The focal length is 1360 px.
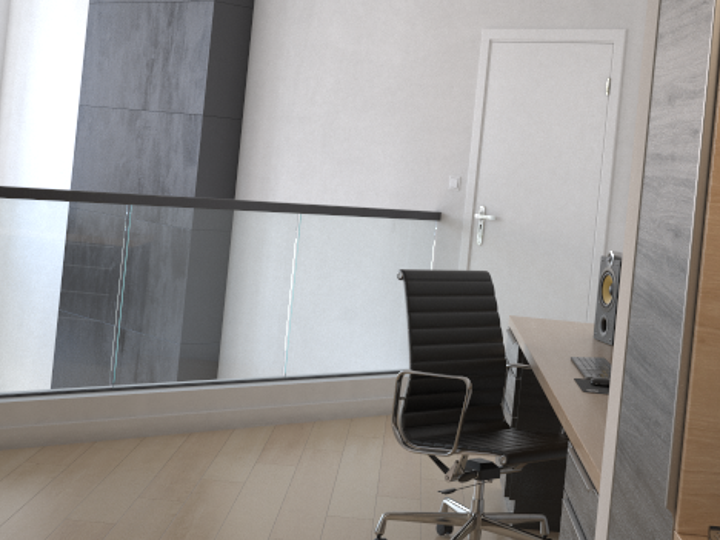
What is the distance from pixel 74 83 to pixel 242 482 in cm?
557

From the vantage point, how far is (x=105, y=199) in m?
6.15

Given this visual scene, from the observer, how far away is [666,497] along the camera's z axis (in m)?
2.16

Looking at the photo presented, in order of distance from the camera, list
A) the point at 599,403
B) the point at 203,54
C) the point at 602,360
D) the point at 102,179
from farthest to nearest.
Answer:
the point at 102,179 > the point at 203,54 > the point at 602,360 > the point at 599,403

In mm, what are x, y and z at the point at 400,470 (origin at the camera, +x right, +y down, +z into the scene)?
(185, 884, 6164)

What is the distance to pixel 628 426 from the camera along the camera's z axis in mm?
2650

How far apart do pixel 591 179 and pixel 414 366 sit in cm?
244

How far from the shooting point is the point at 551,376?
430 cm

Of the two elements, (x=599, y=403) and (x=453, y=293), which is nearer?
(x=599, y=403)

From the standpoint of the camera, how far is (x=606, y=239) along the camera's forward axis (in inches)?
267

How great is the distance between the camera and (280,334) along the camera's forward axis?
6977 millimetres

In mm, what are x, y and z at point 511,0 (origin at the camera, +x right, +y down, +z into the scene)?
(817, -1452, 7249)

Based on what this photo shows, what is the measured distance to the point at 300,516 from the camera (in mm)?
5270

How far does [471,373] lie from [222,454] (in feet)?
5.36

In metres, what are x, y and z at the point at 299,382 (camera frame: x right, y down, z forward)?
(-0.30, 0.56, 7.01)

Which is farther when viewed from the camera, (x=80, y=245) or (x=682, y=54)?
(x=80, y=245)

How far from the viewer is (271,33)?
28.7ft

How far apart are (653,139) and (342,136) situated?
566 centimetres

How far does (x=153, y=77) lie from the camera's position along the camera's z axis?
30.0 feet

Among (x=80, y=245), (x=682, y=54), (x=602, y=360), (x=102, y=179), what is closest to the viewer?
(x=682, y=54)

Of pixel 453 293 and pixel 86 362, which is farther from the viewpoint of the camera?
pixel 86 362

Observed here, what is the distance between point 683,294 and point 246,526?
3.12 meters

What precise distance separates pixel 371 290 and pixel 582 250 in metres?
1.18
